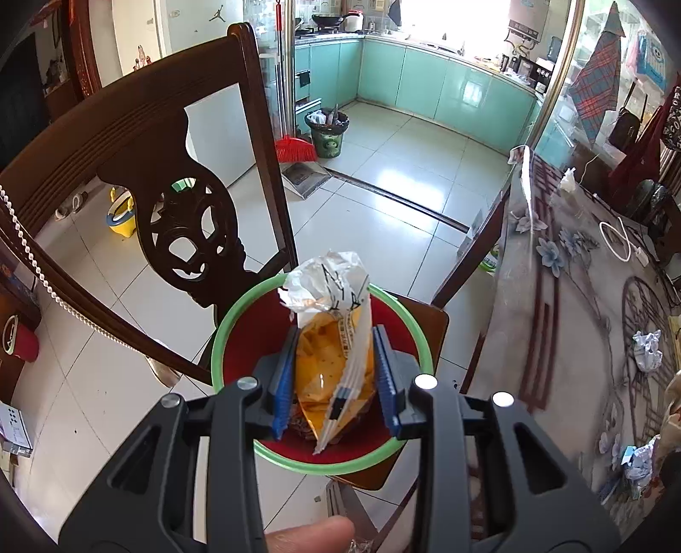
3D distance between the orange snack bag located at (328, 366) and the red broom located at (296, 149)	147.7 centimetres
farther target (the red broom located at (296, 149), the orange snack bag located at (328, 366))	The red broom
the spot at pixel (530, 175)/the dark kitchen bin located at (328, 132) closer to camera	The spot at pixel (530, 175)
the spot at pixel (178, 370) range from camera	33.4 centimetres
